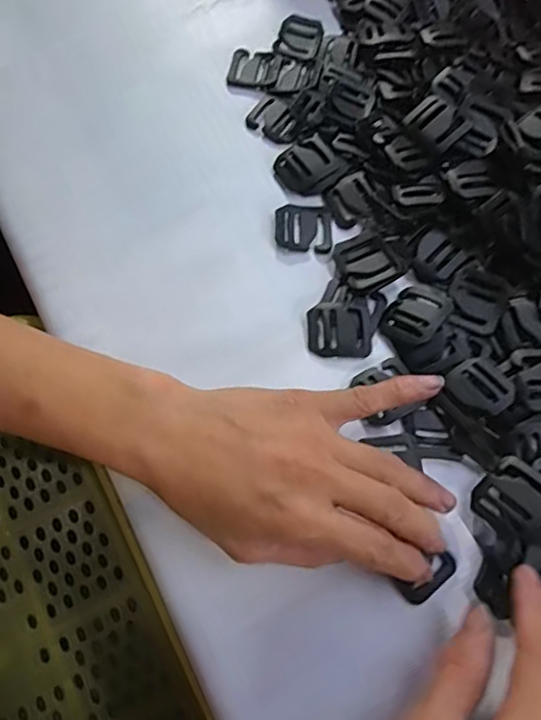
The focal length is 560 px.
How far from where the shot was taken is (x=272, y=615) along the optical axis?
10.78 inches

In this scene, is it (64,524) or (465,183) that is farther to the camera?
(64,524)

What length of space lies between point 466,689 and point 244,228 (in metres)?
0.250

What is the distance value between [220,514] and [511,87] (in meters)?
0.304

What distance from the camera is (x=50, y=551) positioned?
37.3 cm

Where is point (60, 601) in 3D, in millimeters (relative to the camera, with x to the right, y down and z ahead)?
(-141, 160, 368)

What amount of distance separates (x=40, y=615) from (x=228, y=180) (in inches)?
12.22

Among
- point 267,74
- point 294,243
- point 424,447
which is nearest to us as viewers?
point 424,447

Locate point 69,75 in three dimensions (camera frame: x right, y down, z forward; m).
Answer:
(-0.139, -0.197, 0.362)

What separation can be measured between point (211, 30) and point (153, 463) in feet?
1.031

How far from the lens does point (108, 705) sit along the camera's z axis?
35.5 cm

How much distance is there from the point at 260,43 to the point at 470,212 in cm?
18.7

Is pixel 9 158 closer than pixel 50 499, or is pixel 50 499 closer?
pixel 9 158

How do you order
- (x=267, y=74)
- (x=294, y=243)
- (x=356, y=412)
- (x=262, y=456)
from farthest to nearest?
(x=267, y=74) > (x=294, y=243) > (x=356, y=412) > (x=262, y=456)

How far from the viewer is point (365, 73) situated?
0.364 m

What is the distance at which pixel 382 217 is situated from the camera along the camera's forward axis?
1.098ft

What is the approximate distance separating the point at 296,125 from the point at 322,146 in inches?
0.97

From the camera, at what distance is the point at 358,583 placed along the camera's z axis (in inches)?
11.04

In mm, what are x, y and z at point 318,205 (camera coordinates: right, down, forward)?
(29, -96, 341)

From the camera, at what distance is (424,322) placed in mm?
310

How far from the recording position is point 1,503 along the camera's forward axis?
377 mm

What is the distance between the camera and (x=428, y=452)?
297 millimetres

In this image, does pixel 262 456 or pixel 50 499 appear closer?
pixel 262 456
